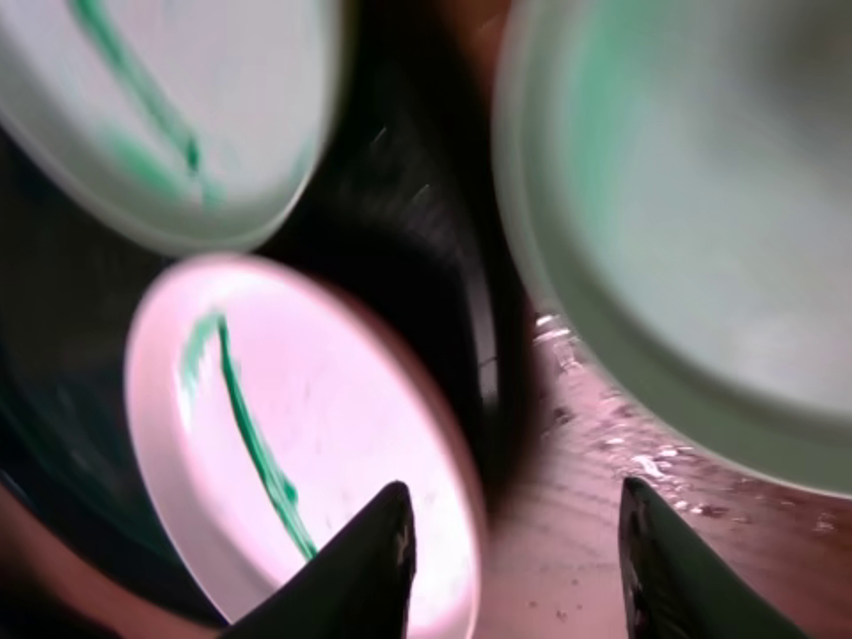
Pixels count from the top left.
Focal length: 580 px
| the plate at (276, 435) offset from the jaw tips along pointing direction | 0.133 metres |
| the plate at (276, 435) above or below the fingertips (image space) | above |
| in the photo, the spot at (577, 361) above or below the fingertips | above |
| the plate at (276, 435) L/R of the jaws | left |
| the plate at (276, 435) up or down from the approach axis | down |
